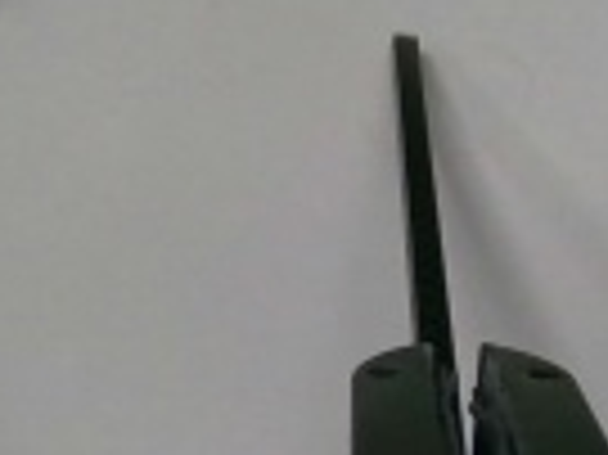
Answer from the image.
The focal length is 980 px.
Of the white table located at (x=78, y=398) and the point at (x=349, y=20), the more distant from the viewpoint is the point at (x=349, y=20).
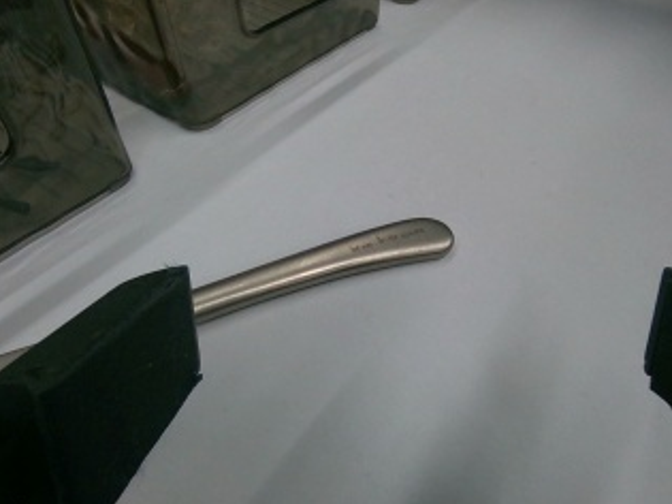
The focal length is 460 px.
Of the point at (x=203, y=240) and the point at (x=645, y=402), the more distant from the viewpoint is the point at (x=203, y=240).
